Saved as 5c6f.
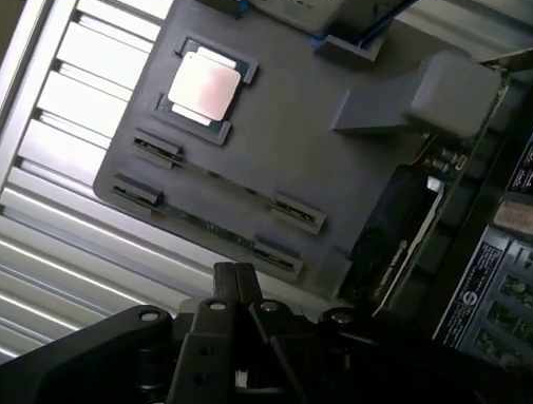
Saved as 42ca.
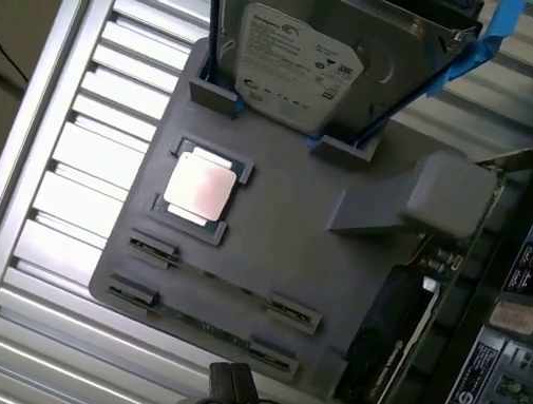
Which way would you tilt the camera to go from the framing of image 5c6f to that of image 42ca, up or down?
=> Up
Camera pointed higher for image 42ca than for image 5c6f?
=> Yes
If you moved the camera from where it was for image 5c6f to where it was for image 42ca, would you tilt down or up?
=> Up
